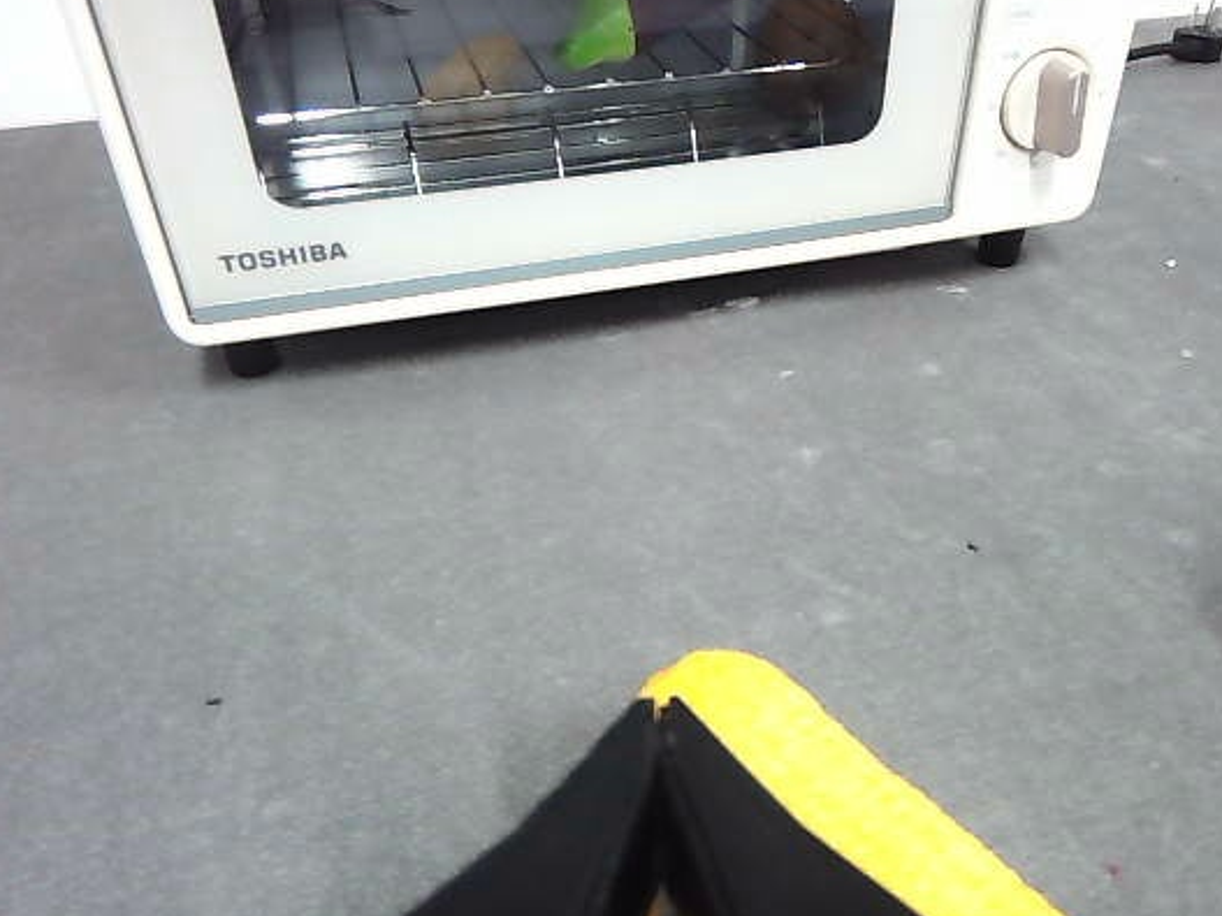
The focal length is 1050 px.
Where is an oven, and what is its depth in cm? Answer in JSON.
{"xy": [592, 205], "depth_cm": 38.3}
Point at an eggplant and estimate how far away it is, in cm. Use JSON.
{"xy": [597, 28], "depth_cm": 35.1}
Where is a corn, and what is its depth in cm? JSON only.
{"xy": [849, 796], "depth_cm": 18.3}
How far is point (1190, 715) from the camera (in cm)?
26.6
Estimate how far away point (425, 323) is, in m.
0.435
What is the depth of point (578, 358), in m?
0.410
